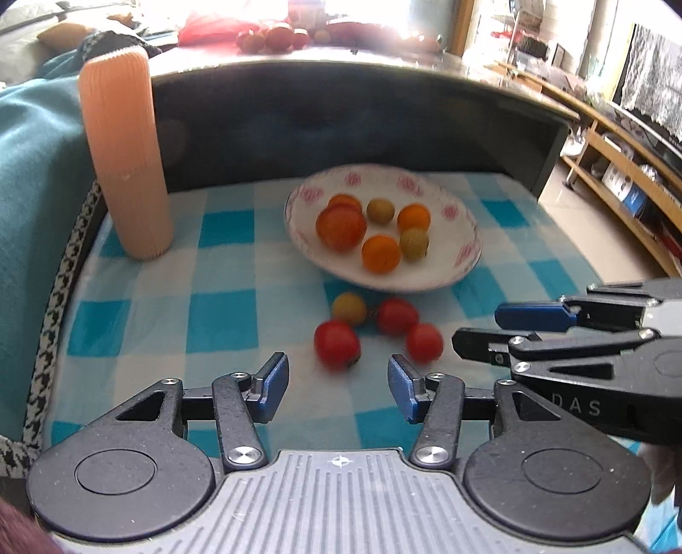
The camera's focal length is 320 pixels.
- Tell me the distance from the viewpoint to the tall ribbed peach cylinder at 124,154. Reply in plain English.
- Close to 18.5 cm.
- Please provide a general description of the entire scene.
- The scene shows an indoor setting in which small round produce in red, orange and yellowish tones rests partly on a patterned dish and partly on a checked cloth. Dark gripper mechanisms with blue tips occupy the foreground and the right side. A tall peach-coloured cylinder stands on the left, while a dark curved piece of furniture and a shelving unit appear behind.
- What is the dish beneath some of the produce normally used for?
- It is normally used for holding or serving food.
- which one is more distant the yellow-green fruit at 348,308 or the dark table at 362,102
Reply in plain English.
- The dark table is farther.
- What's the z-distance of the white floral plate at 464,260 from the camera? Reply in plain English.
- It's 26.7 cm away.
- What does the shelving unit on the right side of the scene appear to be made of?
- The shelving unit appears to be made of wood.
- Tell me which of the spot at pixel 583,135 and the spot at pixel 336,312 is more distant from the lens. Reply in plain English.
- It's the spot at pixel 583,135.
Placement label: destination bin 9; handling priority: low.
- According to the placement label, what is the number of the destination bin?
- Bin 9.
